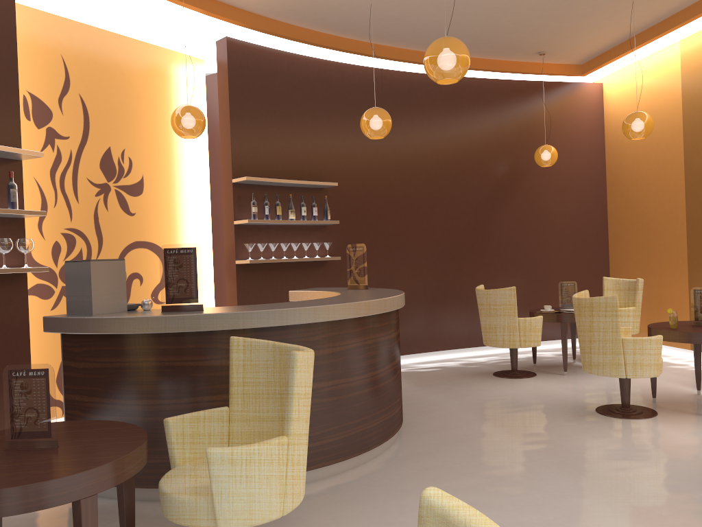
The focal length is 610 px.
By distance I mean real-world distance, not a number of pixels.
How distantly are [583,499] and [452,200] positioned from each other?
5316 mm

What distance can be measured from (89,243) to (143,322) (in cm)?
289

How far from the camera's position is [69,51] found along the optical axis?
19.2 feet

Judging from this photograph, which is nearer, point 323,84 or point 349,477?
point 349,477

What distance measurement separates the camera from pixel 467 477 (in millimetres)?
3760

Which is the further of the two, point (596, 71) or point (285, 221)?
point (596, 71)

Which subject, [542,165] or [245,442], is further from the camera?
[542,165]

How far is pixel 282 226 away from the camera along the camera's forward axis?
22.8 ft

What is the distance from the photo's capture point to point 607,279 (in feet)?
25.7

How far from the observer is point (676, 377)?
251 inches

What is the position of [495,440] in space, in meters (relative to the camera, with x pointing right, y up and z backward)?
(1.07, -1.31, -4.48)

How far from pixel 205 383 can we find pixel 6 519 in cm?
131

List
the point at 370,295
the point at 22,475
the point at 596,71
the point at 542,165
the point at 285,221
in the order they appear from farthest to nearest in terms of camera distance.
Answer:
the point at 596,71 > the point at 542,165 > the point at 285,221 > the point at 370,295 > the point at 22,475

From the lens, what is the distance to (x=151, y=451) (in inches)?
140

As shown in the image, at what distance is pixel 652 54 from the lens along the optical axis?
310 inches

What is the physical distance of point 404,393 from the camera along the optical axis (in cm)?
614

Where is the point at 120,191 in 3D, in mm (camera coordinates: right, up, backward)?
(-2370, 745, -6263)

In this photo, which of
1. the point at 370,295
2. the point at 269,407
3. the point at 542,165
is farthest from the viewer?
the point at 542,165

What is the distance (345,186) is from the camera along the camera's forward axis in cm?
750

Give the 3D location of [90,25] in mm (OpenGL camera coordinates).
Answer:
(-2590, 2359, -6037)

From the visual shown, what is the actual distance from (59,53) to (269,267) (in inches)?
116

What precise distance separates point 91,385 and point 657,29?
7.14 m

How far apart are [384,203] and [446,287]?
144 centimetres
